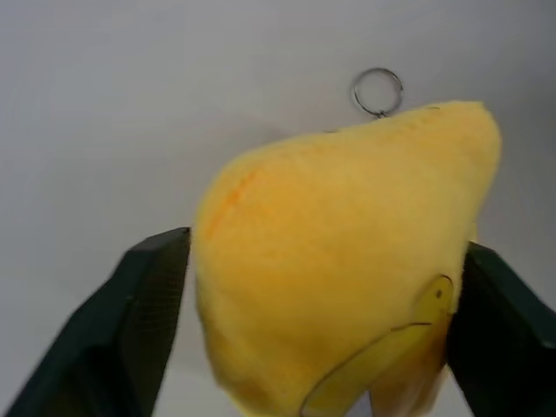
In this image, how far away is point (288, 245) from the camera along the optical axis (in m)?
0.064

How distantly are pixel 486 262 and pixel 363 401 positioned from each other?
0.038m

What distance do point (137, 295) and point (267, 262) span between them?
0.025 m

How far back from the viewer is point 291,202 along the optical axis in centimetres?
6.6

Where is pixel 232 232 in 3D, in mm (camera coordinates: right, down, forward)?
(-9, 5, 66)

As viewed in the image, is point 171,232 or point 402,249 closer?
point 402,249

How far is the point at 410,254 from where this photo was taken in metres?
0.065

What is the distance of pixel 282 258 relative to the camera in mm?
64

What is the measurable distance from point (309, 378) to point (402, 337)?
0.063 feet

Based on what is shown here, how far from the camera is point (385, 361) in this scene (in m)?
0.064

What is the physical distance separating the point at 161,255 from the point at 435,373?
0.216 ft

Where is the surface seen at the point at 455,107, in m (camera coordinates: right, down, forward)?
(0.045, -0.026, 0.088)

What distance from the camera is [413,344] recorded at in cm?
6.7

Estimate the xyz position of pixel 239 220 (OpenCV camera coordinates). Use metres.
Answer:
(-0.008, 0.002, 0.067)

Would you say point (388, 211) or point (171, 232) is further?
point (171, 232)

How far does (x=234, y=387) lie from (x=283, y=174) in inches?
1.78

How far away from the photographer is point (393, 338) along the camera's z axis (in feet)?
0.211

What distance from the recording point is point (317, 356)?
2.50 inches

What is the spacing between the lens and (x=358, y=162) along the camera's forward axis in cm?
7.0

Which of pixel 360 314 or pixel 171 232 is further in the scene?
pixel 171 232
